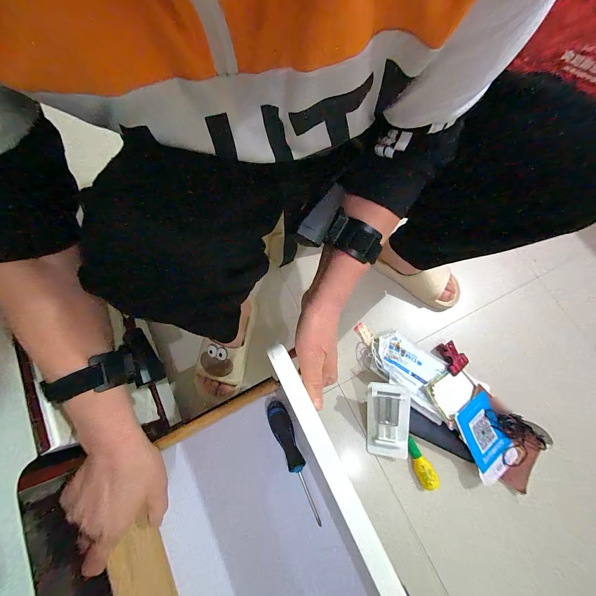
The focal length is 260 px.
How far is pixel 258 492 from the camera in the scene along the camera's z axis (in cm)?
40.2

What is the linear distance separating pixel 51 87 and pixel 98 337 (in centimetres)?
20.7

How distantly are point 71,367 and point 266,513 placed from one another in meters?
0.33

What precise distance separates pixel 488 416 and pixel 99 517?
2.197 feet

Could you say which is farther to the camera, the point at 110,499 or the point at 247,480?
the point at 247,480

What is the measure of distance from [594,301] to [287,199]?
0.85 m

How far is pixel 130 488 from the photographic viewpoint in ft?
0.89

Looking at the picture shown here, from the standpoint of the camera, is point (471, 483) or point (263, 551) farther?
point (471, 483)

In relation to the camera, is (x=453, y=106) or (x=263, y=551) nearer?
(x=453, y=106)

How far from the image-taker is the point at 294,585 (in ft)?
1.16

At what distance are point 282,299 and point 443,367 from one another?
39.7 cm

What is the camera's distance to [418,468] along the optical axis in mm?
539

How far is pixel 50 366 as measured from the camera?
25.1cm

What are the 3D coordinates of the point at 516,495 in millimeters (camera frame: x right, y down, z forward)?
(440, 397, 534)

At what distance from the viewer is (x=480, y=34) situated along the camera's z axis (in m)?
0.15

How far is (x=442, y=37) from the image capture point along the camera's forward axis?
5.52 inches

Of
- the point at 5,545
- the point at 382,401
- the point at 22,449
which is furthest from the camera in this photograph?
the point at 382,401

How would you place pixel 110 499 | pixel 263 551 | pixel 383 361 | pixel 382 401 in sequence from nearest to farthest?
pixel 110 499 < pixel 263 551 < pixel 382 401 < pixel 383 361

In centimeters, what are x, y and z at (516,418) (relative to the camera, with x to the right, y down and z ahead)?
(47.5, 26.3, 57.6)

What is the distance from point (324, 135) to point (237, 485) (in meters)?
0.47

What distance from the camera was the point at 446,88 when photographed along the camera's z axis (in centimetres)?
18.7

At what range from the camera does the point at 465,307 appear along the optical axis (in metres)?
0.88

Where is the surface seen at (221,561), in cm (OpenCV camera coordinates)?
(-10.2, 35.1, 35.3)
